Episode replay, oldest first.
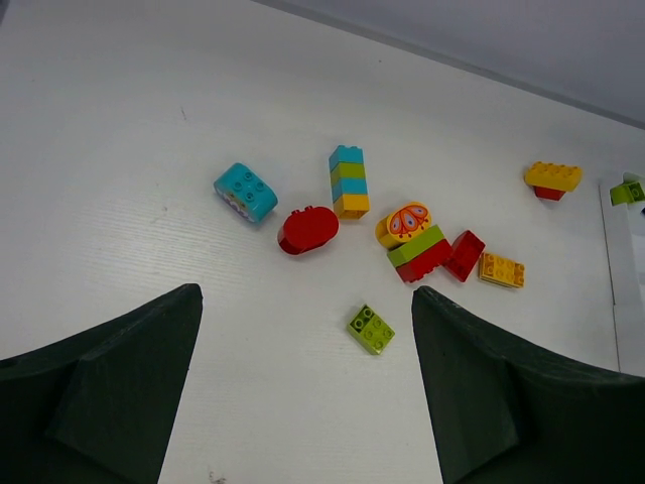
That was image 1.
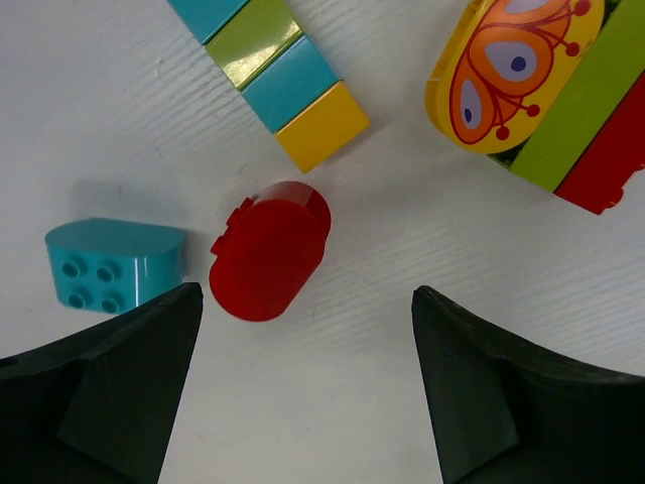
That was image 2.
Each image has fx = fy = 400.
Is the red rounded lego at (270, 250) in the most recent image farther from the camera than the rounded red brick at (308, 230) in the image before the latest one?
no
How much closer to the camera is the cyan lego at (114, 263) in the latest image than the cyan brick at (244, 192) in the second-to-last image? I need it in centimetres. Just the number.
22.6
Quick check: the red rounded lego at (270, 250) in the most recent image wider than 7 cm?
no
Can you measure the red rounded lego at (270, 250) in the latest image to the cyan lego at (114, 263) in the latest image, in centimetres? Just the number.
6.9
